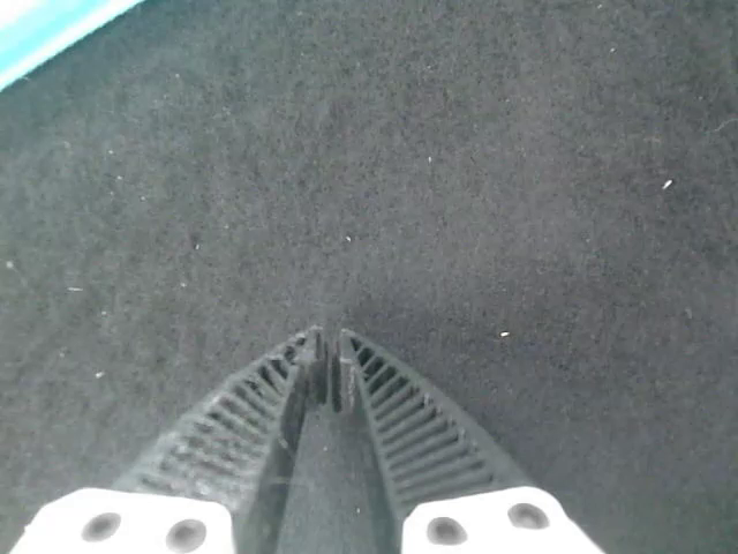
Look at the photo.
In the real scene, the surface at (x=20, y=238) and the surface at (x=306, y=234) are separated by 8 cm, point to point.
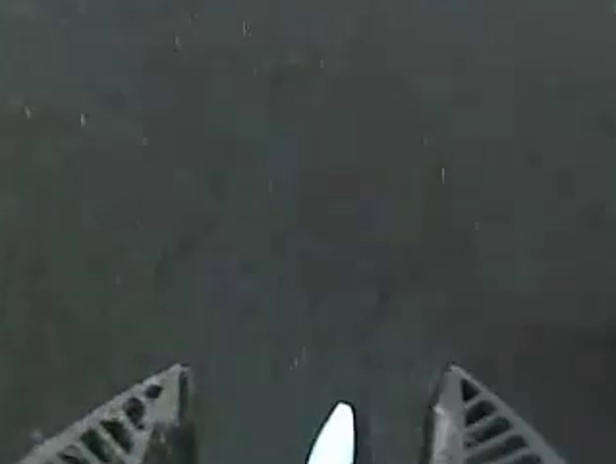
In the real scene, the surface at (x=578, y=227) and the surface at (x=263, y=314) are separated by 9 cm, point to point.
